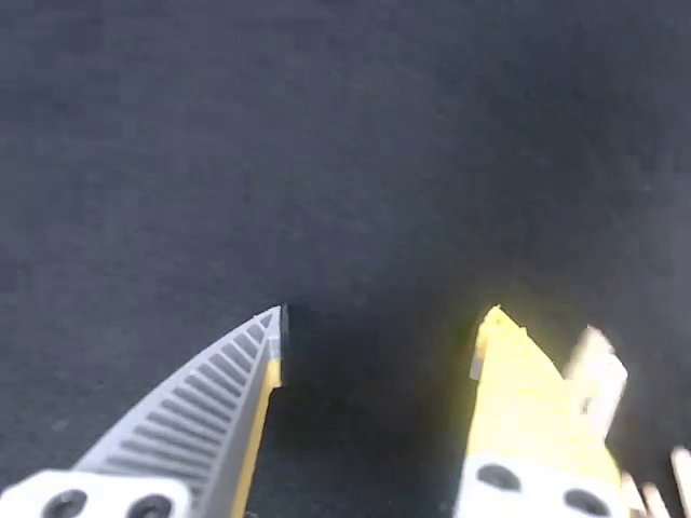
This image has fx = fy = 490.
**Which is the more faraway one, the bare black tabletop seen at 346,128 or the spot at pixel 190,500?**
The bare black tabletop seen at 346,128

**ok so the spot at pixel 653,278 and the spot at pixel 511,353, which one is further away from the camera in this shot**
The spot at pixel 653,278

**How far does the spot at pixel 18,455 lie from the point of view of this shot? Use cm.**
Roughly 12.9 cm

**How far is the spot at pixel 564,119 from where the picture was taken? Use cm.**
Roughly 12.1 cm

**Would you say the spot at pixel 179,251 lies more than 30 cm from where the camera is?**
Nope

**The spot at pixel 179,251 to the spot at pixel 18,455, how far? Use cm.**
Roughly 7.0 cm

